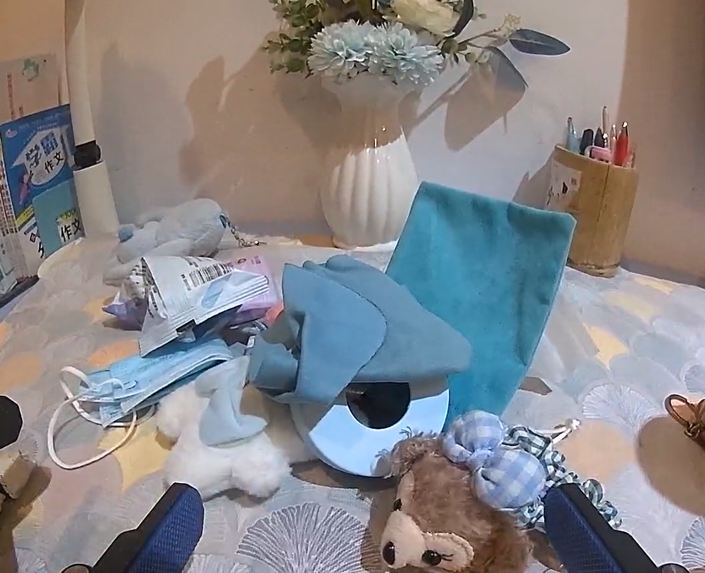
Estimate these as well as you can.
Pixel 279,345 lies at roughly 15.0 centimetres from the camera.
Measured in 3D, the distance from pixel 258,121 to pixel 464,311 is 35.3 centimetres.
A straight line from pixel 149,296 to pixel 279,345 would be 11.3 centimetres long.
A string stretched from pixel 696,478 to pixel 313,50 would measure 39.7 centimetres.
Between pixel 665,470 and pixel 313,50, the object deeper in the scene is pixel 313,50.
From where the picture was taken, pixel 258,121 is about 43.8 centimetres away.
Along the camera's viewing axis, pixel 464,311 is 20.4 centimetres out.
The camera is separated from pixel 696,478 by 13.9 centimetres.
